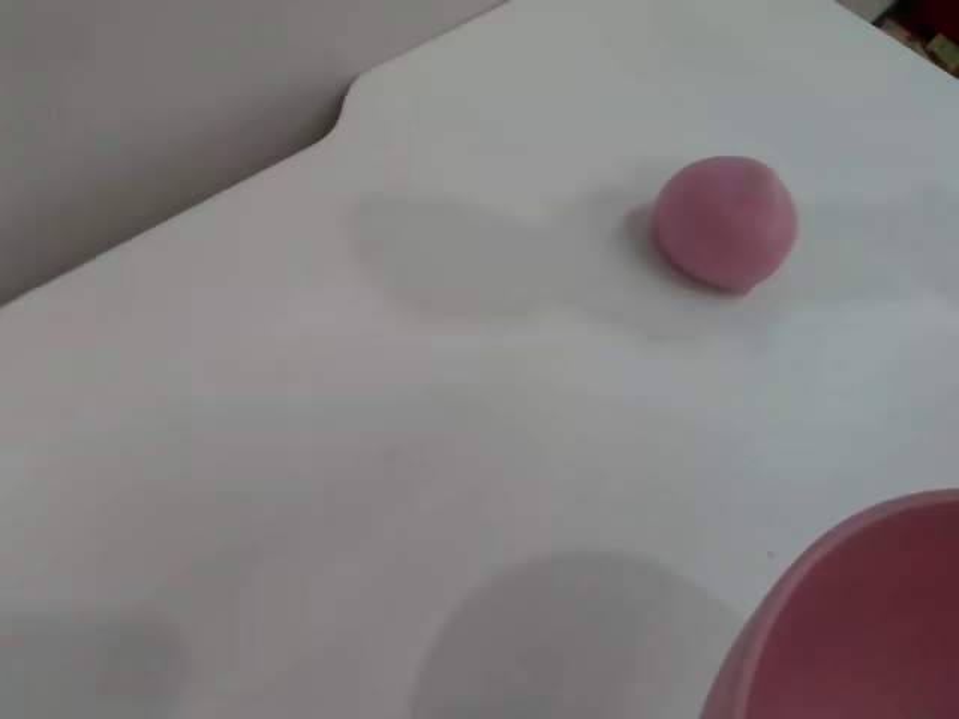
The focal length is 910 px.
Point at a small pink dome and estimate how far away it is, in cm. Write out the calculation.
Position in the image: (727, 220)
Endpoints: (678, 173), (775, 270)
Span in the image = √((775 − 678)² + (270 − 173)²) = 137 px
Physical span ≈ 6.5 cm
Distance = focal length × physical span / span in the image = 910 × 6.5 / 137 = 43.2 cm
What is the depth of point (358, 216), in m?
0.406
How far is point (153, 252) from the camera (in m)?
0.362
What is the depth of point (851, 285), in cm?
47.1
